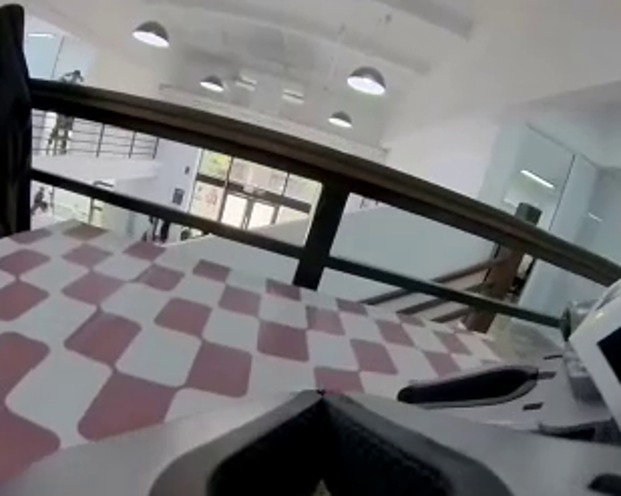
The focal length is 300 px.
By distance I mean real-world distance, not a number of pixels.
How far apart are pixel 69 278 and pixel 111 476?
1.362 feet

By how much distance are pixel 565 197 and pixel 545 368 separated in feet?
13.724

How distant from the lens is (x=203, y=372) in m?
0.289

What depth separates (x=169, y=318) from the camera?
0.357 meters

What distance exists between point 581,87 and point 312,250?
2406mm

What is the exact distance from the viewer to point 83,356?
245 mm

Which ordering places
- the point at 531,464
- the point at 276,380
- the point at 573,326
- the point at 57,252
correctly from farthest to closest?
1. the point at 57,252
2. the point at 276,380
3. the point at 573,326
4. the point at 531,464

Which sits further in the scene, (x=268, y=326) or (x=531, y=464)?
(x=268, y=326)

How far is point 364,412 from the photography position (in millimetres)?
86

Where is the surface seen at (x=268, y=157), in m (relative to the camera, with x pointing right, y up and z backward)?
(-0.084, 0.180, -0.585)

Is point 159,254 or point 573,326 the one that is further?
point 159,254

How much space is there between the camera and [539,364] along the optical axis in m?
0.142

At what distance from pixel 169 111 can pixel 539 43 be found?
311.8 cm

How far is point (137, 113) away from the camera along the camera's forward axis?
0.543 meters

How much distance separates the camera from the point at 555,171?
303.2 centimetres

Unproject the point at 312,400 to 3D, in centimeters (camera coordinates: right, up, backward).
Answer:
(0.0, -5.2, -9.6)

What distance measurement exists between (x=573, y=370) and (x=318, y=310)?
1.406 feet

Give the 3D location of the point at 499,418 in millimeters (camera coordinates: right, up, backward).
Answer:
(80, -73, -106)

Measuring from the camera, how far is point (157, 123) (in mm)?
556

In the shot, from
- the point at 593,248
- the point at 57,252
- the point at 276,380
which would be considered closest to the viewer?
the point at 276,380

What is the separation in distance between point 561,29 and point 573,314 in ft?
10.122

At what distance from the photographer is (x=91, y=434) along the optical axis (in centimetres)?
17.7

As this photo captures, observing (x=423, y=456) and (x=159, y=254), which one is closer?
(x=423, y=456)
